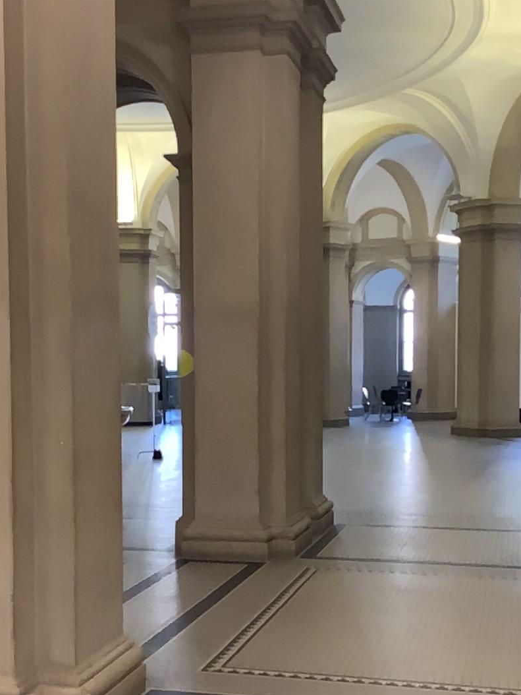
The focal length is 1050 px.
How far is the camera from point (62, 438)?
170 inches

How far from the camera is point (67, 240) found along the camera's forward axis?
14.1ft

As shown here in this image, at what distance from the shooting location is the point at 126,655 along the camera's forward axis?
460 centimetres

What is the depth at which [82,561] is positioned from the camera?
14.4 ft

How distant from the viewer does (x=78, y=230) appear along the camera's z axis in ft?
14.2
